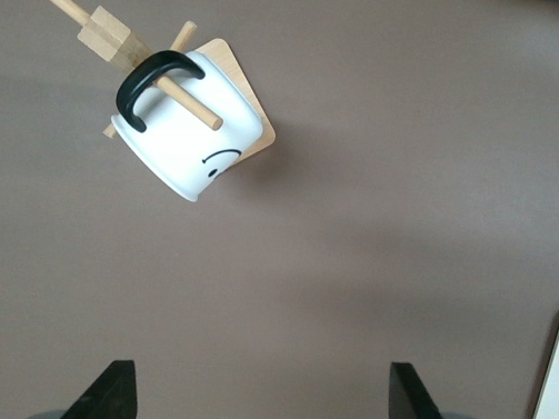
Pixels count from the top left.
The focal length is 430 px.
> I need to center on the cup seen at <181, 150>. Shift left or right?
Left!
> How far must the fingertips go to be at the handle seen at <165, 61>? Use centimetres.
About 22.0cm straight-line.
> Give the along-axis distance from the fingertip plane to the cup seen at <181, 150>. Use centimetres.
About 16.1cm.
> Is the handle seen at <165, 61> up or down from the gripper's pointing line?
Move the gripper up.
